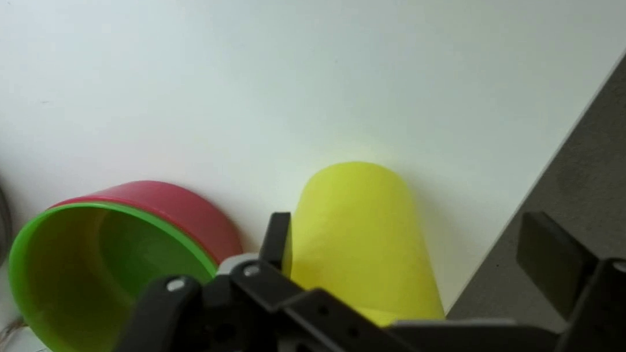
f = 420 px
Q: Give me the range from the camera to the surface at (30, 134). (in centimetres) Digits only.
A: 24.8
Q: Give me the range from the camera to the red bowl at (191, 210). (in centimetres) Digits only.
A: 22.4
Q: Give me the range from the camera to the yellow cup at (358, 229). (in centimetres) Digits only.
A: 16.2
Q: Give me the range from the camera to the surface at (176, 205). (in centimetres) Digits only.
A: 22.0
